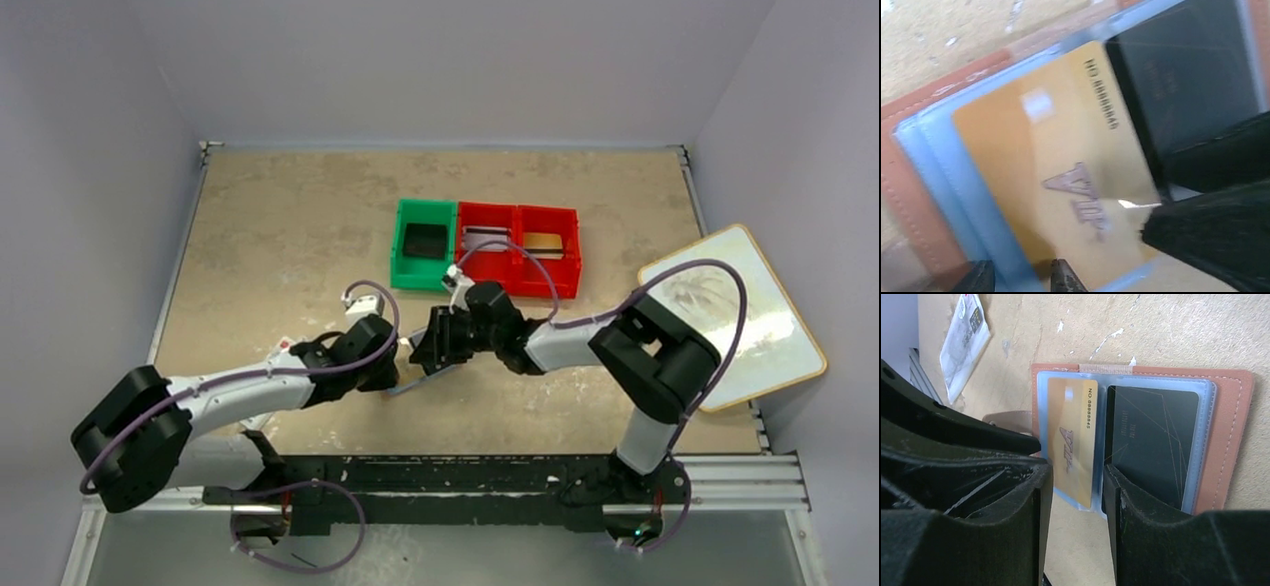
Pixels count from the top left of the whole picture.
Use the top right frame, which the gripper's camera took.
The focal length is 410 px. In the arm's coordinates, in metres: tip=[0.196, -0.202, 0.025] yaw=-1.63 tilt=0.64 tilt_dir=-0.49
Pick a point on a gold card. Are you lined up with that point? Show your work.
Gold card: pixel (1061, 166)
Where the gripper would land if lowered straight down: (1020, 267)
Offset right in the image ≈ 0.014 m
Offset up in the image ≈ 0.037 m
Image right, in the arm's axes = (cos(yaw), sin(yaw)) = (cos(-1.63), sin(-1.63)) = (-0.059, -0.998)
Image up, in the arm's axes = (-sin(yaw), cos(yaw)) = (0.998, -0.059)
Move = offset right * image right + offset up * image up = 0.014 * (-0.059, -0.998) + 0.037 * (0.998, -0.059) = (0.036, -0.016) m
New position = tip + move = (0.196, -0.202) + (0.036, -0.016) = (0.232, -0.218) m
Length of the move = sqrt(0.036^2 + (-0.016)^2) = 0.039 m
Lined up (within 0.02 m)? 0.039 >= 0.02, so no
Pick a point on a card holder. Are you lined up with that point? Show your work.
Card holder: pixel (902, 153)
Where the gripper would land if lowered straight down: (1020, 267)
Offset right in the image ≈ -0.038 m
Offset up in the image ≈ 0.042 m
Image right, in the arm's axes = (cos(yaw), sin(yaw)) = (cos(-1.63), sin(-1.63)) = (-0.059, -0.998)
Image up, in the arm's axes = (-sin(yaw), cos(yaw)) = (0.998, -0.059)
Move = offset right * image right + offset up * image up = -0.038 * (-0.059, -0.998) + 0.042 * (0.998, -0.059) = (0.044, 0.035) m
New position = tip + move = (0.196, -0.202) + (0.044, 0.035) = (0.240, -0.167) m
Length of the move = sqrt(0.044^2 + 0.035^2) = 0.056 m
Lined up (within 0.02 m)? 0.056 >= 0.02, so no
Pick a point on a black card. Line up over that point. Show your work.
Black card: pixel (1188, 58)
Where the gripper would land if lowered straight down: (1020, 267)
Offset right in the image ≈ 0.063 m
Offset up in the image ≈ 0.075 m
Image right, in the arm's axes = (cos(yaw), sin(yaw)) = (cos(-1.63), sin(-1.63)) = (-0.059, -0.998)
Image up, in the arm's axes = (-sin(yaw), cos(yaw)) = (0.998, -0.059)
Move = offset right * image right + offset up * image up = 0.063 * (-0.059, -0.998) + 0.075 * (0.998, -0.059) = (0.071, -0.067) m
New position = tip + move = (0.196, -0.202) + (0.071, -0.067) = (0.267, -0.269) m
Length of the move = sqrt(0.071^2 + (-0.067)^2) = 0.098 m
Lined up to begin with (within 0.02 m)? 0.098 >= 0.02, so no
